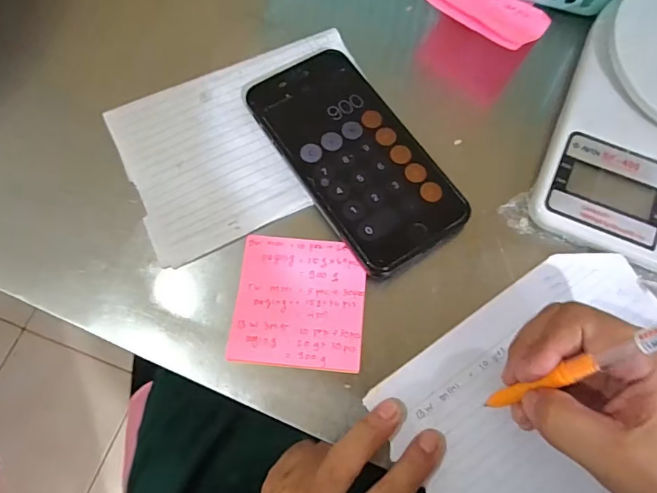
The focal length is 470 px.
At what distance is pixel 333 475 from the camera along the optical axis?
9.21 inches

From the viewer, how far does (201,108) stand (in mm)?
323

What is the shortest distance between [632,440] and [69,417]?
1067 millimetres

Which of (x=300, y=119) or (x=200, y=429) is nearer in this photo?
(x=300, y=119)

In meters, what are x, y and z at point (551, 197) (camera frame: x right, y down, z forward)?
(0.137, -0.030, 0.283)

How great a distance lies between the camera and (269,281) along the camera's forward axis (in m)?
0.284

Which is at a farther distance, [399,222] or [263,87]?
[263,87]

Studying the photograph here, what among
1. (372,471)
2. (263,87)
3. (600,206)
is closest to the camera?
(372,471)

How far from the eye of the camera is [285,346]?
268 mm

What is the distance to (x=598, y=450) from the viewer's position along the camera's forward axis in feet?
0.637

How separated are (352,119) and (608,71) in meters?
0.166

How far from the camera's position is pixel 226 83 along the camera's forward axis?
12.90 inches

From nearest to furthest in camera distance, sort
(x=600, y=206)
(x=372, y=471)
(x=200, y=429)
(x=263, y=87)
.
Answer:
(x=372, y=471), (x=600, y=206), (x=263, y=87), (x=200, y=429)

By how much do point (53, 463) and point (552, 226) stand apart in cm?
106.2

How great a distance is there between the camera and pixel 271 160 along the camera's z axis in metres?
0.316

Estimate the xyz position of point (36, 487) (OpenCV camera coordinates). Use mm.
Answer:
(-574, 473, 939)

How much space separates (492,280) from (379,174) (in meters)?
0.097

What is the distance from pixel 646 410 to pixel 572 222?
120 mm

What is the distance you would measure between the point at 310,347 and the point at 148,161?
6.42 inches

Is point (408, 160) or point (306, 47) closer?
point (408, 160)

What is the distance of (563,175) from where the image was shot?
288 mm

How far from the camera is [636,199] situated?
0.922 ft

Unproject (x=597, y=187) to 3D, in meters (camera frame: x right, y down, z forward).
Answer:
(0.166, -0.036, 0.284)
